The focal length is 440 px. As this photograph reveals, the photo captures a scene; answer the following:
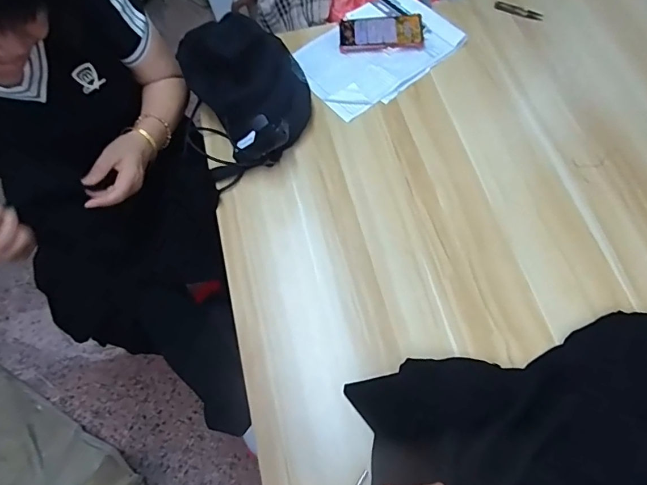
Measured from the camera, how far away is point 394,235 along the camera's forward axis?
73.0 cm

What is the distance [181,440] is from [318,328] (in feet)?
2.906

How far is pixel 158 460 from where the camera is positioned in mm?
1278

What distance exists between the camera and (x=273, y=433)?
0.602 metres

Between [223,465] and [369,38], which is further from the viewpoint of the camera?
[223,465]

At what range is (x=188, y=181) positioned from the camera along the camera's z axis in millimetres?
839

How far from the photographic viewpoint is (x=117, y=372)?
1.428 metres

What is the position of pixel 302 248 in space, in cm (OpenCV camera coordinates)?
(-3.4, 1.2, 73.2)

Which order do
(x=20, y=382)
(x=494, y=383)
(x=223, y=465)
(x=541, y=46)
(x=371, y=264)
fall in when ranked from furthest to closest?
(x=20, y=382)
(x=223, y=465)
(x=541, y=46)
(x=371, y=264)
(x=494, y=383)

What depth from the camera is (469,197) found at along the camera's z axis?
29.43 inches

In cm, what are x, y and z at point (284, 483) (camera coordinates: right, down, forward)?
(-5.1, 31.9, 56.2)

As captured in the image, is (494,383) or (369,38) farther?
(369,38)

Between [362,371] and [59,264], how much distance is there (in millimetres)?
574

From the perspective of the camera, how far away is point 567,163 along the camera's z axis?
769mm

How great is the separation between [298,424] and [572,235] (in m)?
0.522

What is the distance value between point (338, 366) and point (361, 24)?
68.7 centimetres

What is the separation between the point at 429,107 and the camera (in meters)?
0.853

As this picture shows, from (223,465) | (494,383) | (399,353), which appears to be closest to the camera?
(494,383)

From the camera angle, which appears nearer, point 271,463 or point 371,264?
point 271,463

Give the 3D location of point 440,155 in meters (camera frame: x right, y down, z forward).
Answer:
(0.209, -0.152, 0.798)

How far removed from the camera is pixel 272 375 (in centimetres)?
64.0

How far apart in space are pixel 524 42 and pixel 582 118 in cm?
20.3

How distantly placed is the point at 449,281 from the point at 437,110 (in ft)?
1.150
